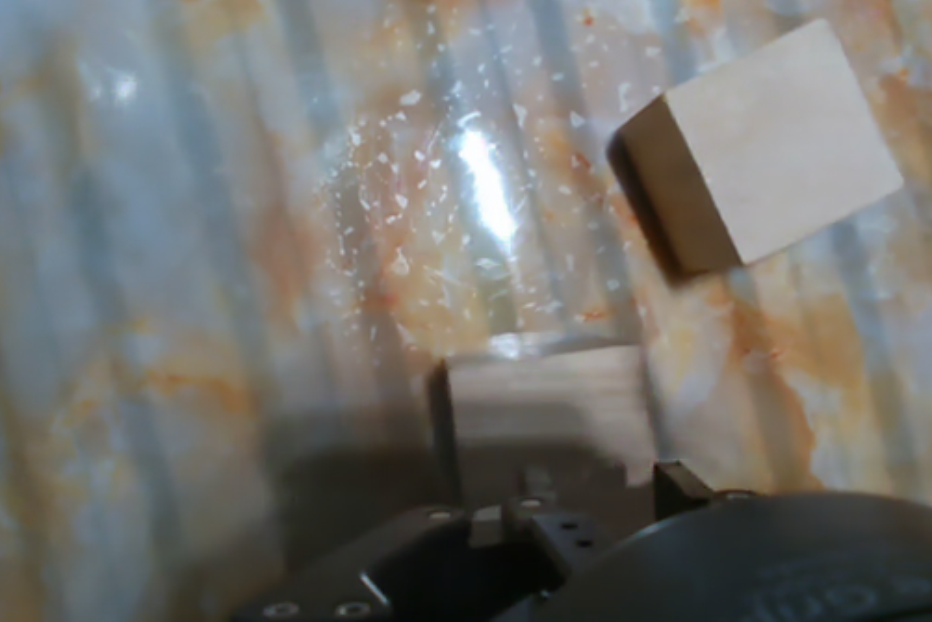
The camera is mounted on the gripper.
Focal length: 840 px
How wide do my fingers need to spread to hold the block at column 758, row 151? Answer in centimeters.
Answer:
approx. 7.6 cm
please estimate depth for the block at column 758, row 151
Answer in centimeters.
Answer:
approx. 25.8 cm
